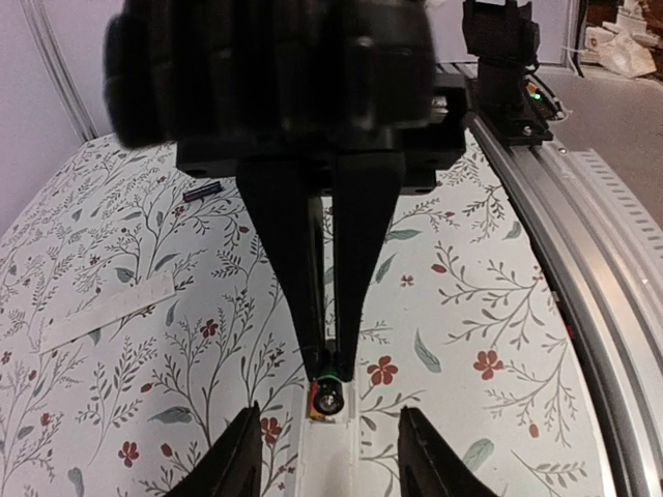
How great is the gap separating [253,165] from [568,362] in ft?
0.675

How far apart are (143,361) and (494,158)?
0.366 metres

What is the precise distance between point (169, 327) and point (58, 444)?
129mm

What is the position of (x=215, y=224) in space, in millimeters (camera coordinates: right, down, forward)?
(-105, -18, 319)

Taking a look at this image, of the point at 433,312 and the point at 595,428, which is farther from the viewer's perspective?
the point at 433,312

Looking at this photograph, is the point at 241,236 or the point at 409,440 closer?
the point at 409,440

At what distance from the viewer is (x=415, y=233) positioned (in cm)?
27.2

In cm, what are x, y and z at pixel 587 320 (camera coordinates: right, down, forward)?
(17.4, 5.1, 18.9)

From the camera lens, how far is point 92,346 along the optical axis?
234 mm

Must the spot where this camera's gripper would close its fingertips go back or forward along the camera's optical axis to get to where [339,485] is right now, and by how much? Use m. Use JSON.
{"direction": "forward", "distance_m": 0.055}

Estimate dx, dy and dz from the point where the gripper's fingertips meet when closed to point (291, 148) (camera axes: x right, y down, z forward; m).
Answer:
(-0.011, -0.080, 0.006)

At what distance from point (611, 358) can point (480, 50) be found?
1.121 ft

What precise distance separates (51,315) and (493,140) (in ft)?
1.630

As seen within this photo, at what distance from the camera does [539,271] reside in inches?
8.80

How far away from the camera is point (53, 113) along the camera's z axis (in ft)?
1.766

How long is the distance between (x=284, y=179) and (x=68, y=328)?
279mm

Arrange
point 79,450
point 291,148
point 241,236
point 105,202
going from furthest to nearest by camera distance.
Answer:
point 105,202, point 241,236, point 79,450, point 291,148

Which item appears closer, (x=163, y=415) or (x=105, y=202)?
(x=163, y=415)

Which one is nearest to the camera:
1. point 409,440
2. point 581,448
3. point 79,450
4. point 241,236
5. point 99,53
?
point 409,440

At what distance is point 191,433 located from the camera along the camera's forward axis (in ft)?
0.589

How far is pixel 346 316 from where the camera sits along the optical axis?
112 mm

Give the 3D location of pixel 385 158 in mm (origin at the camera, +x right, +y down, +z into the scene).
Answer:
(16, -24, 98)

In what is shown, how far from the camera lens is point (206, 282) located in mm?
267

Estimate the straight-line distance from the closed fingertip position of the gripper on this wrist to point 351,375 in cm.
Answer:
2.7

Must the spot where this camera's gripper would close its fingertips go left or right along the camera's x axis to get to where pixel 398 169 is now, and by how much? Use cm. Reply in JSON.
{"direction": "right", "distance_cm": 2.0}

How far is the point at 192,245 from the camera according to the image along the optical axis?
30.2cm

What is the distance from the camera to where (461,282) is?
23.1cm
